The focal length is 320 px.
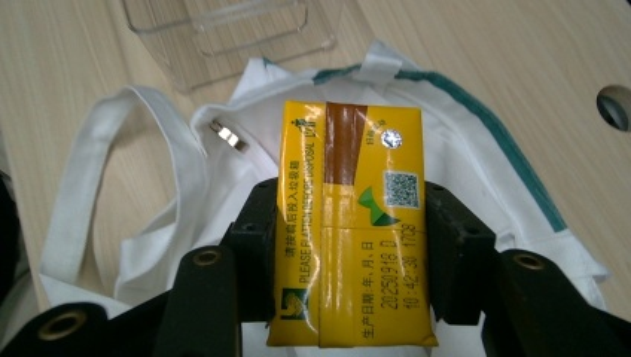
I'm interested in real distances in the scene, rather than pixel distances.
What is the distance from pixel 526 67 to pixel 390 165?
0.310m

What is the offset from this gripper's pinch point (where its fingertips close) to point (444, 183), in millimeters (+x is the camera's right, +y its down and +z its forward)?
(81, -3, 112)

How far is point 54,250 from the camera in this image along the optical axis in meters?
0.226

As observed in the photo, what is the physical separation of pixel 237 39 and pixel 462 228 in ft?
0.932

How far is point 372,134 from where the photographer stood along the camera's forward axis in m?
0.084

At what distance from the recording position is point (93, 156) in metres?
0.250

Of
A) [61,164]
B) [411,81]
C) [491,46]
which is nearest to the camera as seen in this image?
[411,81]

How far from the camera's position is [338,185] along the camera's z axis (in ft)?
0.262

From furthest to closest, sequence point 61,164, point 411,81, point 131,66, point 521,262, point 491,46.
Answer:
point 491,46
point 131,66
point 61,164
point 411,81
point 521,262

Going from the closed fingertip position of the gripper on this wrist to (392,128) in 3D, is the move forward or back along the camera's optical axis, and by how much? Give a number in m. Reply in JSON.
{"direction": "back", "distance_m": 0.028}

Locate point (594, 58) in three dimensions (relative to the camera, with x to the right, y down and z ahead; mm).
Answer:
(274, -117, 315)

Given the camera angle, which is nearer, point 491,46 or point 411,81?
point 411,81

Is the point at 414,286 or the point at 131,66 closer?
the point at 414,286

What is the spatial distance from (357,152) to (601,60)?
37.2 centimetres

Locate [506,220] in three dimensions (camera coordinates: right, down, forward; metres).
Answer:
(0.119, 0.026, 0.199)

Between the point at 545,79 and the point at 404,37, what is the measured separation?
0.464ft

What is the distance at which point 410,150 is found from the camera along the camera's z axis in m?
0.084

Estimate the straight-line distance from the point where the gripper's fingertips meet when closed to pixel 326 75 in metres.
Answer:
0.130

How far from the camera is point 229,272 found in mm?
61

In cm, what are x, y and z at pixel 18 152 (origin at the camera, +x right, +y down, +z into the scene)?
(-23.6, -2.1, 25.5)

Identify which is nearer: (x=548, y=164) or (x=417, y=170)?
(x=417, y=170)

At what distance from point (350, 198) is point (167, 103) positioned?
191 millimetres

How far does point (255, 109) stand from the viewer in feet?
0.806

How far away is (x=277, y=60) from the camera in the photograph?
290 millimetres

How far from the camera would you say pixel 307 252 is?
7.6 cm

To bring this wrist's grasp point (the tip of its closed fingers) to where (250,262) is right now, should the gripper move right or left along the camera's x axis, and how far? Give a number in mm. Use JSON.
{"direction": "left", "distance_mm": 22}
